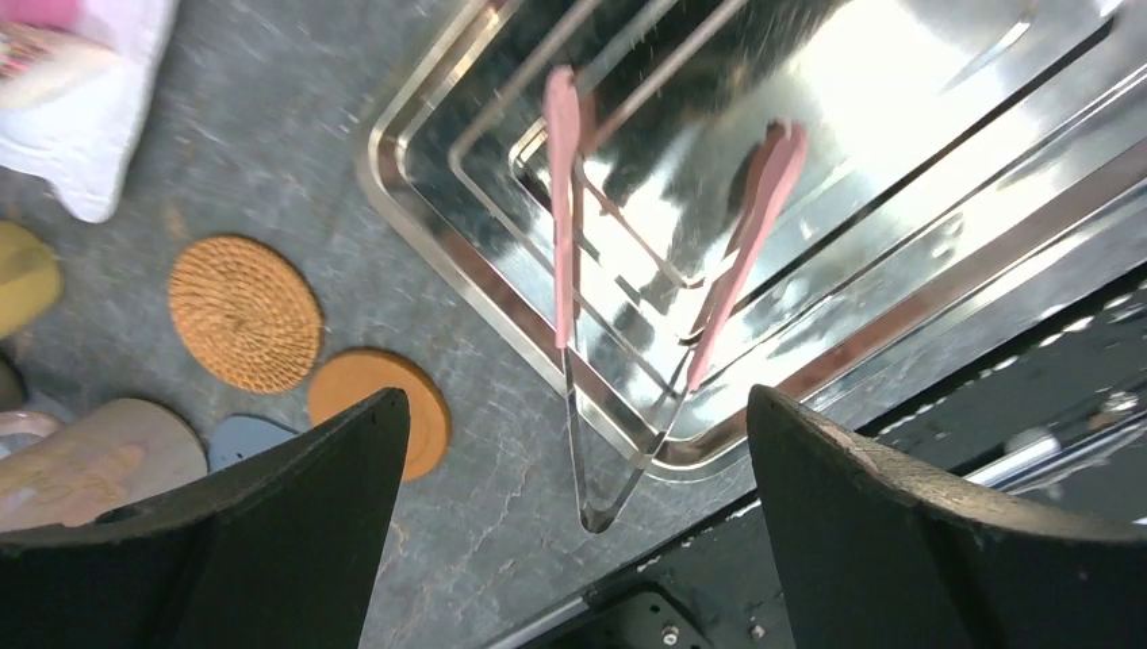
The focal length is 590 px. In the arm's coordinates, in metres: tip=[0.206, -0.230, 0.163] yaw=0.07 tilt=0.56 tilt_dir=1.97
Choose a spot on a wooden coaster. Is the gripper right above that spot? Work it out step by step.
Wooden coaster: pixel (364, 371)
Going straight down, the gripper lands at: (638, 256)
Error right in the image: about -0.158 m
Error up in the image: about -0.073 m
Image right, in the arm's axes = (cos(yaw), sin(yaw)) = (cos(0.07), sin(0.07)) = (0.998, 0.070)
Image up, in the arm's axes = (-sin(yaw), cos(yaw)) = (-0.070, 0.998)
Move = error right * image right + error up * image up = -0.158 * (0.998, 0.070) + (-0.073) * (-0.070, 0.998) = (-0.153, -0.084) m
Goal = tip + move = (0.206, -0.230) + (-0.153, -0.084) = (0.053, -0.314) m
Length of the move = sqrt((-0.153)^2 + (-0.084)^2) = 0.175 m
Lined up (within 0.02 m)? 0.175 >= 0.02, so no
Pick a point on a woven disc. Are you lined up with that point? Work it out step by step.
Woven disc: pixel (245, 307)
Going straight down, the gripper lands at: (638, 256)
Error right in the image: about -0.227 m
Error up in the image: about -0.038 m
Image right, in the arm's axes = (cos(yaw), sin(yaw)) = (cos(0.07), sin(0.07)) = (0.998, 0.070)
Image up, in the arm's axes = (-sin(yaw), cos(yaw)) = (-0.070, 0.998)
Move = error right * image right + error up * image up = -0.227 * (0.998, 0.070) + (-0.038) * (-0.070, 0.998) = (-0.224, -0.054) m
Goal = tip + move = (0.206, -0.230) + (-0.224, -0.054) = (-0.018, -0.284) m
Length of the move = sqrt((-0.224)^2 + (-0.054)^2) = 0.230 m
Lined up (within 0.02 m)? 0.230 >= 0.02, so no
